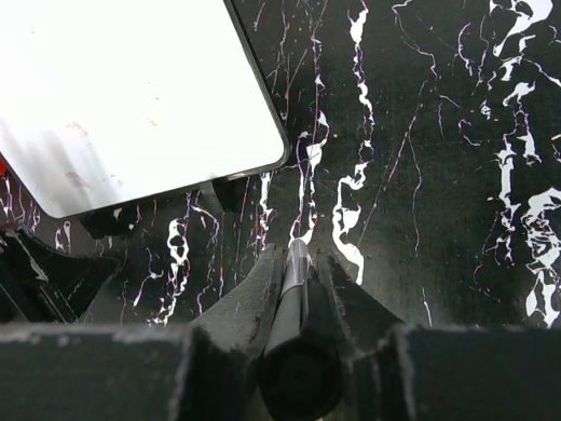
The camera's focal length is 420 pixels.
the spot at pixel [68, 14] observed depth:
31.4 centimetres
the spot at pixel [174, 29] range from camera:
30.1 centimetres
range the spot at pixel [408, 112] to the spot at pixel [68, 14]:
26.2 centimetres
the spot at pixel [497, 256] depth:
27.8 centimetres
dist the spot at pixel [452, 204] to the spot at pixel [383, 182]:
5.3 centimetres
lens-to-spot at pixel [452, 204] distance:
29.4 centimetres
